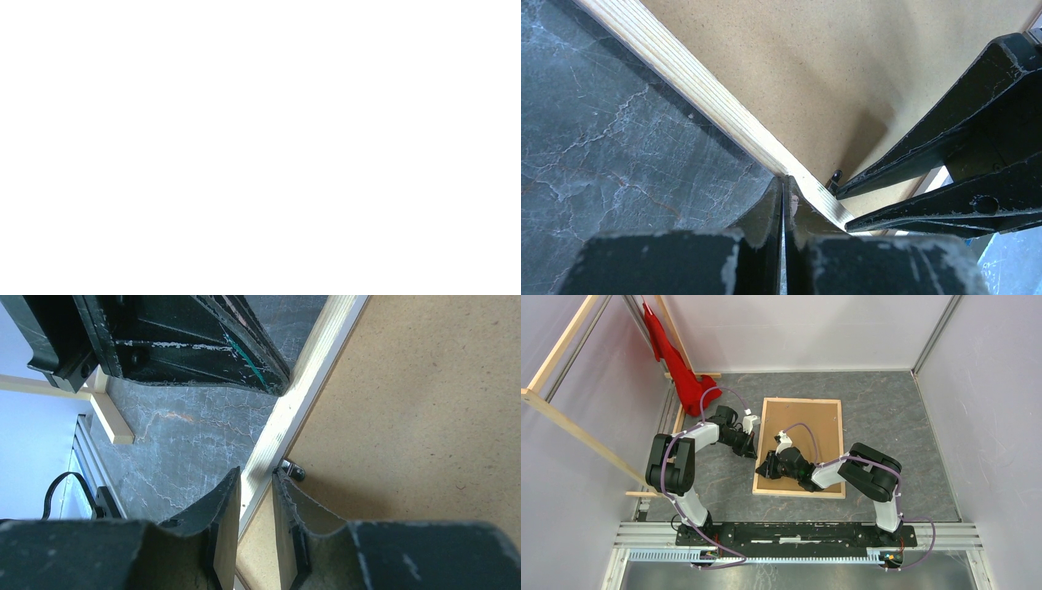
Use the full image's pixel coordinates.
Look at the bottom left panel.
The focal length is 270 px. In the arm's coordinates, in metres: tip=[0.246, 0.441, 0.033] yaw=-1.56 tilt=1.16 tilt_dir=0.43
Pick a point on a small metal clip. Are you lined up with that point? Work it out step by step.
Small metal clip: pixel (293, 470)
Going straight down, the gripper lands at: (263, 472)
Gap right in the picture ≈ 0.018 m
Gap up in the picture ≈ 0.001 m
Picture right, in the arm's axes = (cos(yaw), sin(yaw)) = (cos(-1.56), sin(-1.56)) = (0.011, -1.000)
Picture up, in the arm's axes = (-sin(yaw), cos(yaw)) = (1.000, 0.011)
Move = gap right · picture right + gap up · picture up = 0.018 · (0.011, -1.000) + 0.001 · (1.000, 0.011) = (0.001, -0.018) m
New position = tip + move = (0.246, 0.441) + (0.001, -0.018) = (0.247, 0.423) m
Length of the move = √(0.001² + (-0.018)²) = 0.018 m
Lined up (within 0.02 m)? 0.018 < 0.02, so yes
